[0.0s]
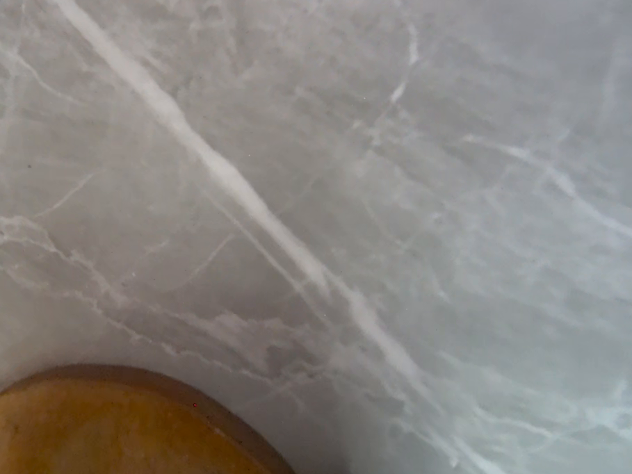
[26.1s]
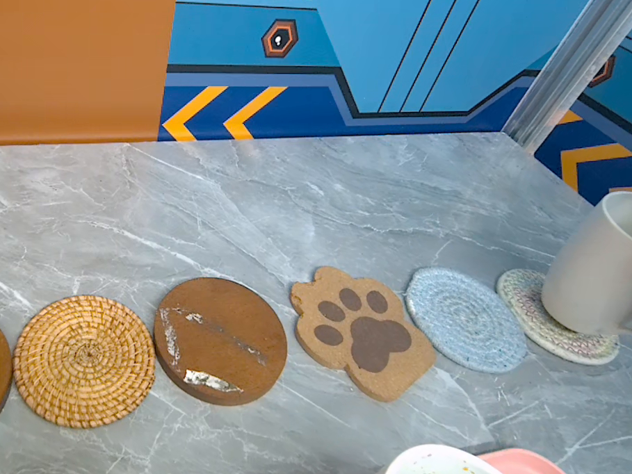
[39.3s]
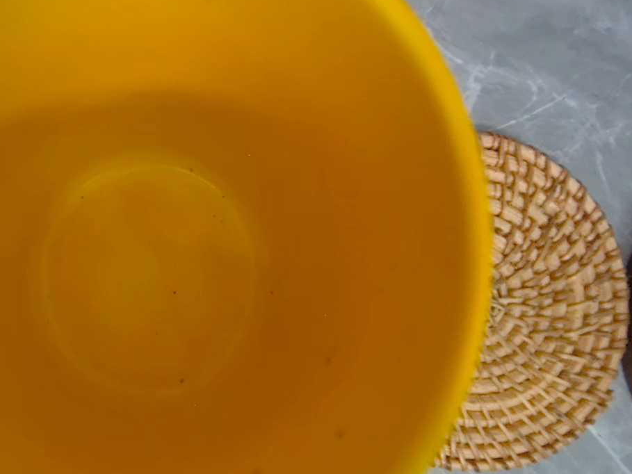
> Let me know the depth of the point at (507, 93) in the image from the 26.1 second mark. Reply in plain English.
Roughly 839 mm.
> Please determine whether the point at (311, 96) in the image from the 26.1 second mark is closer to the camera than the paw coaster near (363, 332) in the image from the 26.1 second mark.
no
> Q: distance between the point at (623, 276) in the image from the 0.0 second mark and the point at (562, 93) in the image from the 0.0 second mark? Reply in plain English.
The distance is about 32 mm.
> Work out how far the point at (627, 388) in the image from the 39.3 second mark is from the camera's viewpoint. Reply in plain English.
203 mm or so.
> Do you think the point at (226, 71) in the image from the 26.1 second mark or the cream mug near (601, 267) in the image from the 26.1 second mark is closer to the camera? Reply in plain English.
The cream mug near (601, 267) in the image from the 26.1 second mark.
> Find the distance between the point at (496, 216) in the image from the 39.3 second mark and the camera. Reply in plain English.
189 mm.
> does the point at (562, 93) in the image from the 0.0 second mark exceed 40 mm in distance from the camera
yes
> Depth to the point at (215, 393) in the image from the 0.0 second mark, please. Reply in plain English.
Depth: 101 mm.
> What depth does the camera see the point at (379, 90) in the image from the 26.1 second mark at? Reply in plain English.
708 mm, roughly.
